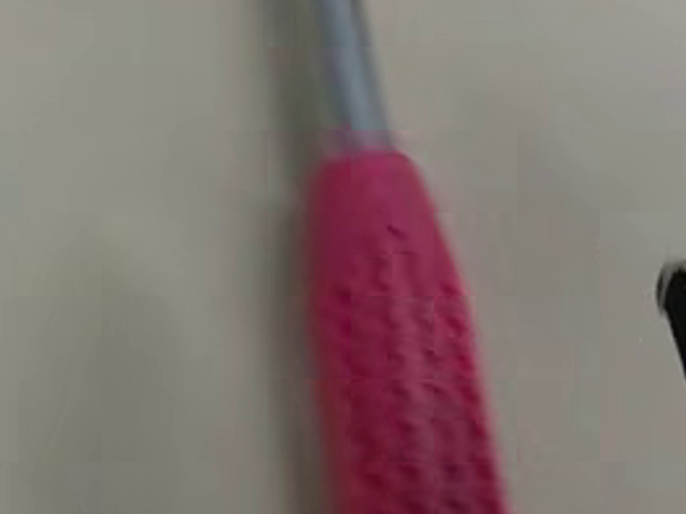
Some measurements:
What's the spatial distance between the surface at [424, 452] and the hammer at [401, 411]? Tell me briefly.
~0.6cm
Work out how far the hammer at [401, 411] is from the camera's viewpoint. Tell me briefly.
About 13.1cm.
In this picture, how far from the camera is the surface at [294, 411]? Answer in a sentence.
I'd say 13.9cm.
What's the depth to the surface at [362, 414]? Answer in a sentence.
Its depth is about 13.2cm.
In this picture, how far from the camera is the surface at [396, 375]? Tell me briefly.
Somewhere near 13.3cm.
